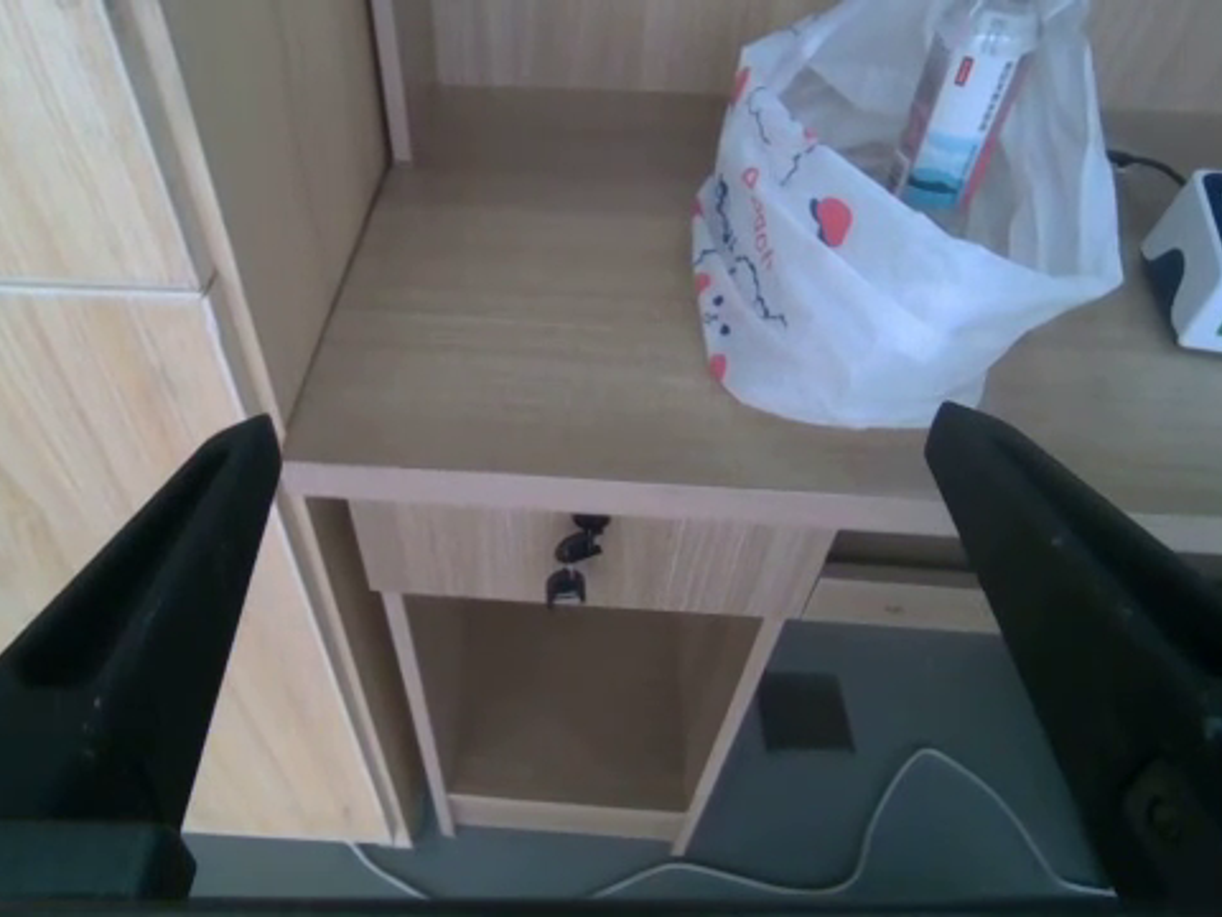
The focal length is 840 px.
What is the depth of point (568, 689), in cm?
96.7
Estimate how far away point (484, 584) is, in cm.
54.5
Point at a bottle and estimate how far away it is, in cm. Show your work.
Pixel: (994, 54)
Edge pixels: (919, 82), (1003, 117)
Apparent size = sqrt((1003 - 919)^2 + (117 - 82)^2) = 91 px
Real size ≈ 5.3 cm
Distance = focal length * real size / apparent size = 840 * 5.3 / 91 = 48.9 cm
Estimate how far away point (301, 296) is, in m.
0.476
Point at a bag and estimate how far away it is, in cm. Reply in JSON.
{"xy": [869, 309], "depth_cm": 41.0}
